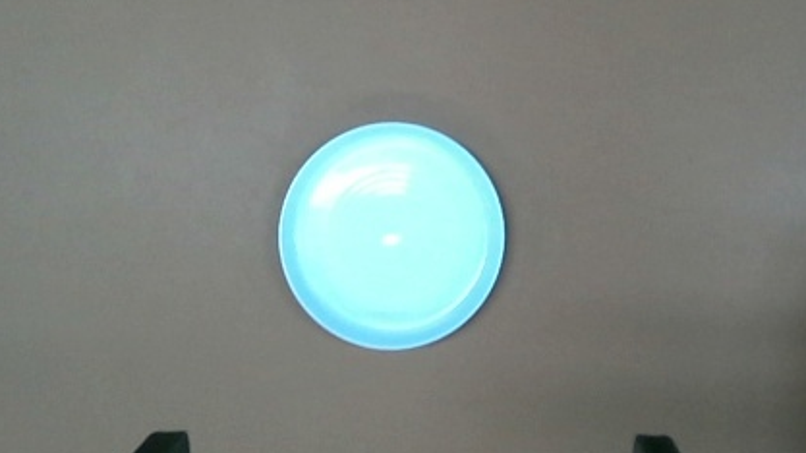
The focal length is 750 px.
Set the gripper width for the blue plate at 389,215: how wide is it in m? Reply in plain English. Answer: The real-world width of the blue plate at 389,215 is close to 0.184 meters.
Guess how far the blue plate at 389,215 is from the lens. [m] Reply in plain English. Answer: In this image, the depth of the blue plate at 389,215 is roughly 0.628 meters.
